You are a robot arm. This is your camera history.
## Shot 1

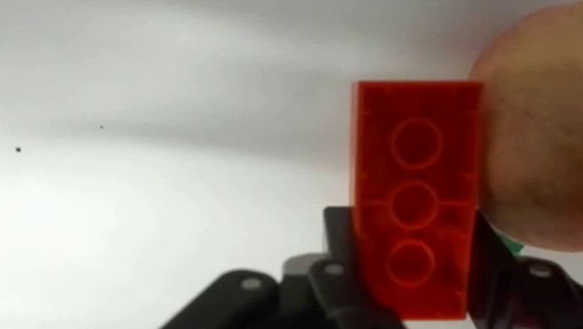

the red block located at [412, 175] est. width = 0.033 m
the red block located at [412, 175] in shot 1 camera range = 0.143 m
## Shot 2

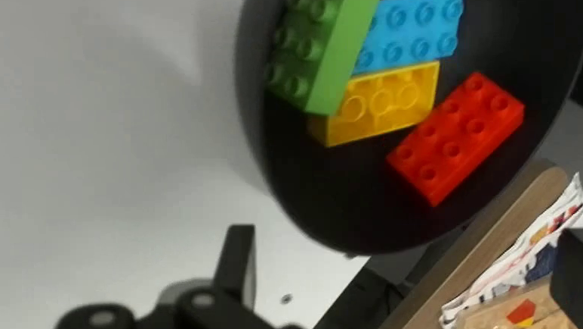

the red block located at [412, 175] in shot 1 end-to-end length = 0.062 m
